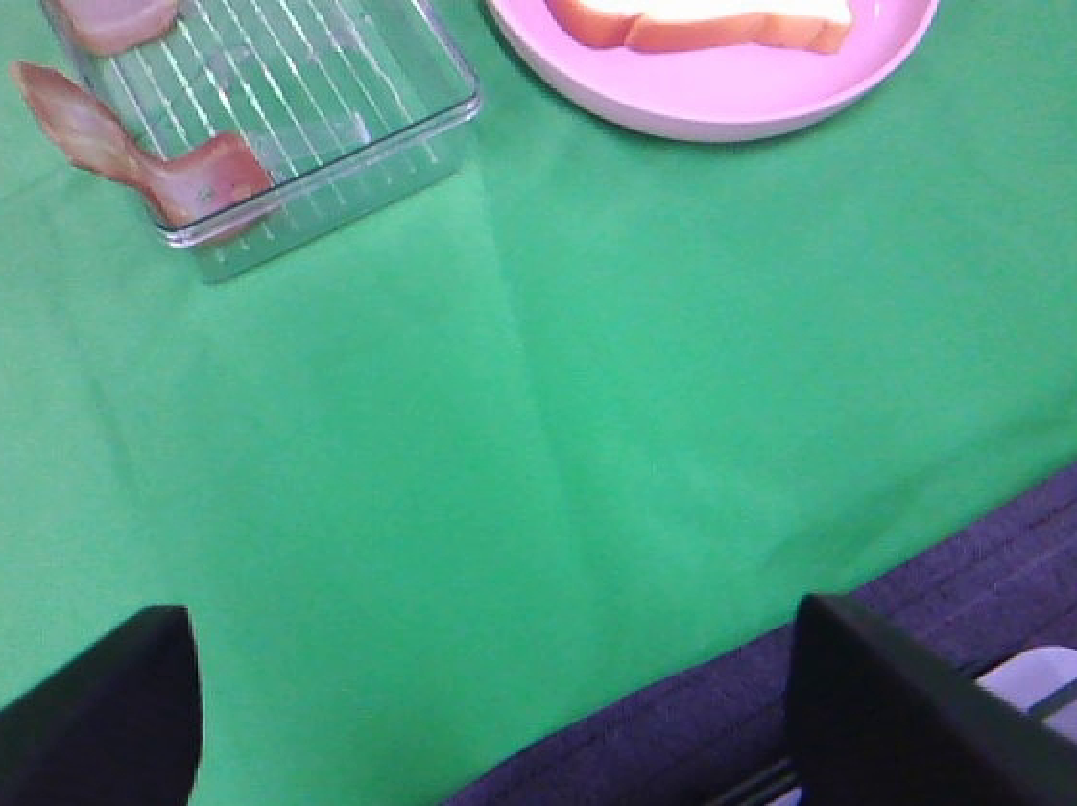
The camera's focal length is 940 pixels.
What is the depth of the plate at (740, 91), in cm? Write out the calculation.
Real size ≈ 15.0 cm
Edge pixels: (534, 71), (895, 71)
Size in the image = 895 - 534 = 361 px
Depth = focal length * real size / size in the image = 940 * 15.0 / 361 = 39.1 cm
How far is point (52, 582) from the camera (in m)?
0.345
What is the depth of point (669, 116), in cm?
39.0
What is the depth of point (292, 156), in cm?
40.2
